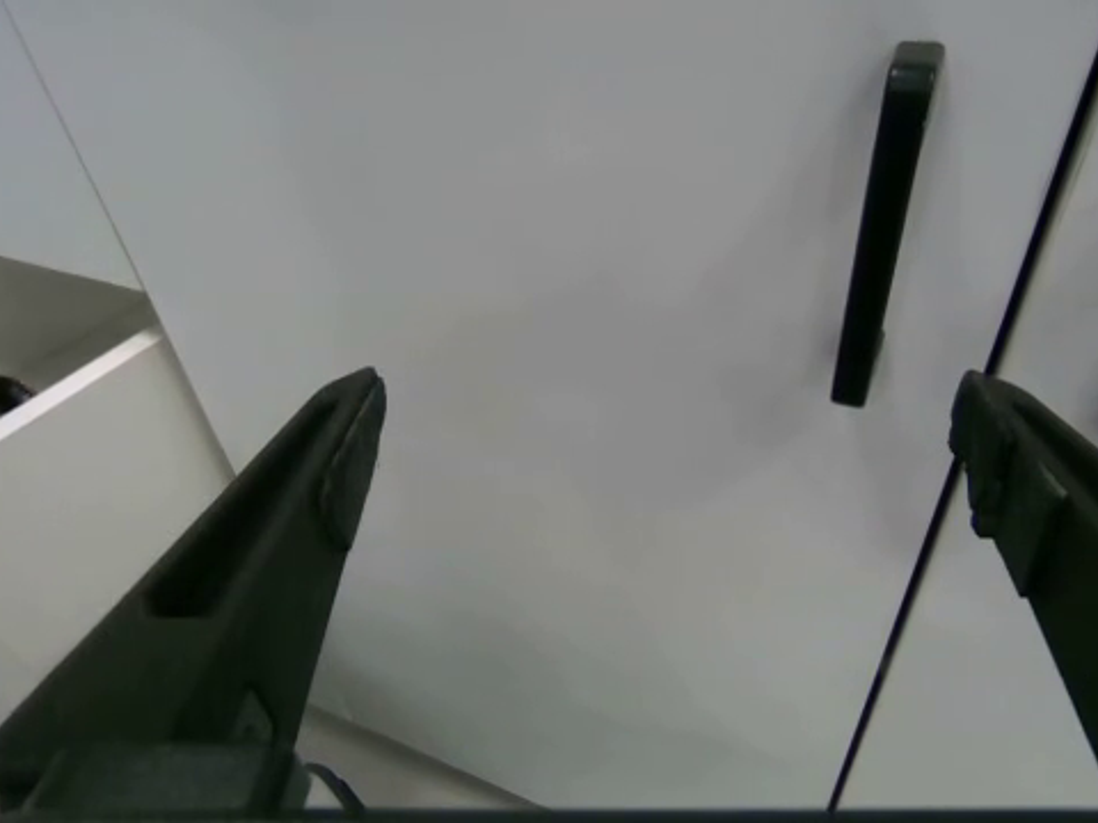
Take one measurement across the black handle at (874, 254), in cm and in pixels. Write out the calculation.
True size ~ 10.4 cm
Opposite edges: (842, 404), (920, 42)
Size in the image = sqrt((920 - 842)**2 + (404 - 42)**2) = 370 px
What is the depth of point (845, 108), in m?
0.20
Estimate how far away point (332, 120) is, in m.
0.28
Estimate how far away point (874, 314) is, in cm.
21.5
